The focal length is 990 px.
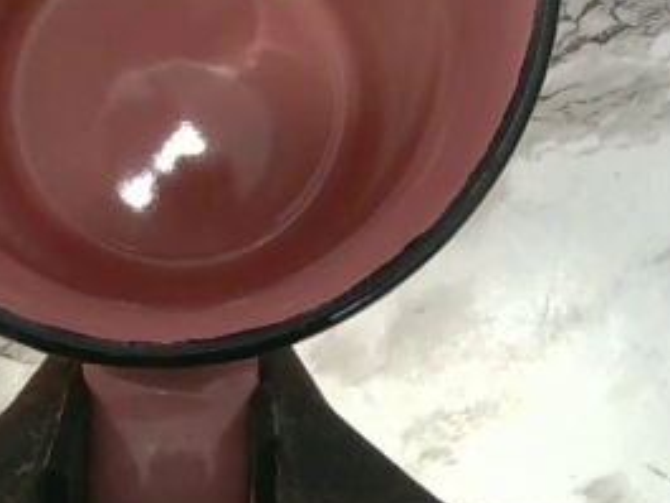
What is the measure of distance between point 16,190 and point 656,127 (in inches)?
6.57

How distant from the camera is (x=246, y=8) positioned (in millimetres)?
146

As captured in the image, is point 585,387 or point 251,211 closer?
point 251,211

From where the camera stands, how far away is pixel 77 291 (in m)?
0.120

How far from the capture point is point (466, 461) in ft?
0.840

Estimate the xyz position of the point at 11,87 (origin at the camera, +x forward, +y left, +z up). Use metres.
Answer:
(0.142, 0.048, 0.024)

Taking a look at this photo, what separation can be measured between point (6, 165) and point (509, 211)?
0.142 meters

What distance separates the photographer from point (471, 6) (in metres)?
0.117

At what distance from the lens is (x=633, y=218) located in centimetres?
25.2

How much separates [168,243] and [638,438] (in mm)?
157

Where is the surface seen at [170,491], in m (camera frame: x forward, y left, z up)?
(0.111, 0.019, -0.027)

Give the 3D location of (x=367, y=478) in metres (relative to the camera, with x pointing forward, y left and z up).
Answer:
(0.090, -0.003, -0.020)

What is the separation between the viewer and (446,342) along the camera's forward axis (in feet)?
0.827

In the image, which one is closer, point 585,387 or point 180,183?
point 180,183

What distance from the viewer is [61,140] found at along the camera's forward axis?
0.144 meters

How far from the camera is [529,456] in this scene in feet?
0.844

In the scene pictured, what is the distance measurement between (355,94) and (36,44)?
48 millimetres

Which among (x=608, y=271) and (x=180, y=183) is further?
(x=608, y=271)

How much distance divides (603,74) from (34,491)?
0.196 m

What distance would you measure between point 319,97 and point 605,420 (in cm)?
14.6

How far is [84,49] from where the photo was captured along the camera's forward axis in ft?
0.474
